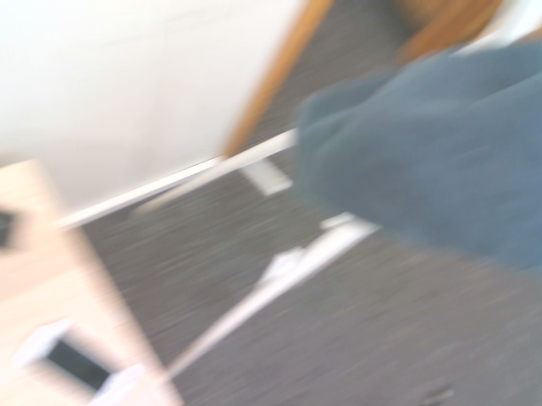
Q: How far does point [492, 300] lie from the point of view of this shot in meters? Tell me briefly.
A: The depth at point [492, 300] is 1.83 m.
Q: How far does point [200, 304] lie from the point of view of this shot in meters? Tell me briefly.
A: The depth at point [200, 304] is 1.49 m.
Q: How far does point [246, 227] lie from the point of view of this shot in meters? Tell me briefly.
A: The depth at point [246, 227] is 1.59 m.
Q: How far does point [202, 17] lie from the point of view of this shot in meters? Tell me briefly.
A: The depth at point [202, 17] is 0.76 m.
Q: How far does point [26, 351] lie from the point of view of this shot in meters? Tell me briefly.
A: The depth at point [26, 351] is 0.71 m.
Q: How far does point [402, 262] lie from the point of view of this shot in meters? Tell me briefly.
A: The depth at point [402, 262] is 1.74 m.
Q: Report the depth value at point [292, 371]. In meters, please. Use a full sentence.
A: From the viewpoint of this photo, point [292, 371] is 1.53 m away.
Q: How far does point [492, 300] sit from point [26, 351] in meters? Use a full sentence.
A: The actual distance between point [26, 351] and point [492, 300] is close to 1.59 m.
